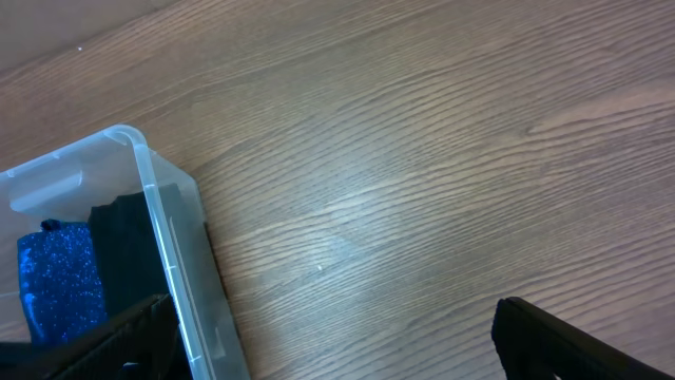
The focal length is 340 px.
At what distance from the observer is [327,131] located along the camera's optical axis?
45.3 centimetres

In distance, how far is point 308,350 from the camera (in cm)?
40.5

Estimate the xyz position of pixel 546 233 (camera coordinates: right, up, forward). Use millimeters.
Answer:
(249, -53, 398)

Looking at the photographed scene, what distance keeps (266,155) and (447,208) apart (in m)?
0.242

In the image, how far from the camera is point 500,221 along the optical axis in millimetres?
406

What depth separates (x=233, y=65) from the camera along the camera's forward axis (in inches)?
19.20

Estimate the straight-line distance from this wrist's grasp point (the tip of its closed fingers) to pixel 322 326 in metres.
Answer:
0.339

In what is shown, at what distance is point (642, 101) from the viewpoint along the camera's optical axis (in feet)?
1.352

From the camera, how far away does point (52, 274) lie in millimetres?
394

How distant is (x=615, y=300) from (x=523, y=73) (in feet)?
0.942

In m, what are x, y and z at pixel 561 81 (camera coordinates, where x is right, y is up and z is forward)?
(0.287, 0.135, 0.428)

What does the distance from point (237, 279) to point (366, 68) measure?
1.064 ft

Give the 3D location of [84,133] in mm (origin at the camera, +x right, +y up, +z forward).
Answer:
(-365, 80, 495)

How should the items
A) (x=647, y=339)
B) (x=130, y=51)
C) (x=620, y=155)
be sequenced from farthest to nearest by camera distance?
1. (x=130, y=51)
2. (x=620, y=155)
3. (x=647, y=339)

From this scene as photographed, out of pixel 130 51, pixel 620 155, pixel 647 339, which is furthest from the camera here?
pixel 130 51

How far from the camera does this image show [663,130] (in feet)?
1.323

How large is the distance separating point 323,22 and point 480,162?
28.9 cm

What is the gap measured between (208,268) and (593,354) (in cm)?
40.4

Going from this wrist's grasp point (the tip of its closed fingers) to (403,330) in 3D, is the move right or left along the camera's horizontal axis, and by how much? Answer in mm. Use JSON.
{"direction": "right", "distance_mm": 80}

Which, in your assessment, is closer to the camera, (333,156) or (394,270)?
(394,270)

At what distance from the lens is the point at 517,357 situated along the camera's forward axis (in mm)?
84

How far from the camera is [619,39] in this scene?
0.429m

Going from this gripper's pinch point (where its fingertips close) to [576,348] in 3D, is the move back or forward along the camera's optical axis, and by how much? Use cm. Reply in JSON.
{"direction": "back", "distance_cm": 3.1}

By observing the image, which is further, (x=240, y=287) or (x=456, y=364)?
(x=240, y=287)

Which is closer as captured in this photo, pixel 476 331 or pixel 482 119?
pixel 476 331

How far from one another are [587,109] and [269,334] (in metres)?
0.478

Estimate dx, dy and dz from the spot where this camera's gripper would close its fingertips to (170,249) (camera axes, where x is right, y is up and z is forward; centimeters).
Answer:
(-14.9, -2.1, 21.4)
